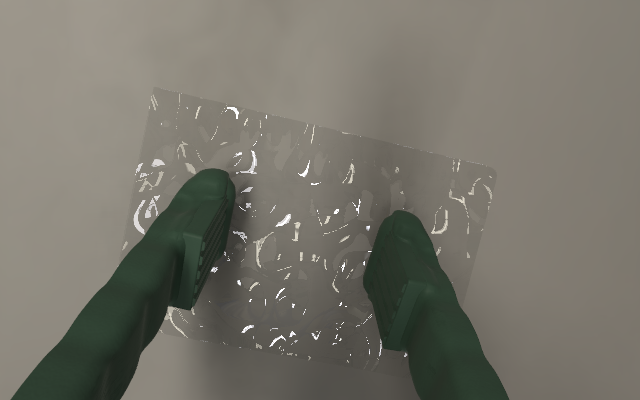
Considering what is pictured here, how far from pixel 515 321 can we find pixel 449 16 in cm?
12.5

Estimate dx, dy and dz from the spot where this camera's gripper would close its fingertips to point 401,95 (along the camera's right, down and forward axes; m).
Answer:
(0.037, -0.052, 0.017)

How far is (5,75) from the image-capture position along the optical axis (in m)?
0.180

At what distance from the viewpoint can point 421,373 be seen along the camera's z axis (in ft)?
0.427

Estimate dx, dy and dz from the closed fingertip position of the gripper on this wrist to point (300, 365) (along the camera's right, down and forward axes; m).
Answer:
(-0.002, 0.054, 0.026)

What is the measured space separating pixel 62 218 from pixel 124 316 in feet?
0.340

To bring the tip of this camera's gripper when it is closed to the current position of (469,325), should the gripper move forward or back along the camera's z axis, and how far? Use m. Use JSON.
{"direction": "back", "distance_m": 0.047}

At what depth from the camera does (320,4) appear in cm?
18.7

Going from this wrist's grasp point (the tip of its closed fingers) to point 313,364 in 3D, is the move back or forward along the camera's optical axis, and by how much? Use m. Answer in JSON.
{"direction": "forward", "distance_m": 0.026}

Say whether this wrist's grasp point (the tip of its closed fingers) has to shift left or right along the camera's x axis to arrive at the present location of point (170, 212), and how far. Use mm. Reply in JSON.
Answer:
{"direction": "left", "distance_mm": 37}

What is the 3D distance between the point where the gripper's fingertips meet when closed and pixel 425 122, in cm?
6.6

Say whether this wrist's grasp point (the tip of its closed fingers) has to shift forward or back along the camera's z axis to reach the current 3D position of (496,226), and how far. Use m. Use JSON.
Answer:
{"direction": "forward", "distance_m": 0.026}

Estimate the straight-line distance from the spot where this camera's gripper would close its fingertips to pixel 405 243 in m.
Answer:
0.037

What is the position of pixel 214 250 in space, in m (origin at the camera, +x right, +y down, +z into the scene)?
(-0.033, 0.016, 0.160)

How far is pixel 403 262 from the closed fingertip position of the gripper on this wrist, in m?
0.042

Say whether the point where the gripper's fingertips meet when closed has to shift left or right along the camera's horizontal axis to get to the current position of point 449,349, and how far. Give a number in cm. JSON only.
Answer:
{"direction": "right", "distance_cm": 3.7}

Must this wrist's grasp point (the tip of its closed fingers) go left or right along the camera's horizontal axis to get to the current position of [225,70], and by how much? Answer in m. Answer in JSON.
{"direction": "left", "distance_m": 0.029}

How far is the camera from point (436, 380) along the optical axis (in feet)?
0.402

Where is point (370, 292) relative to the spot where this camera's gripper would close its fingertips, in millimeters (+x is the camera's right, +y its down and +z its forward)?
(24, 20, -4)
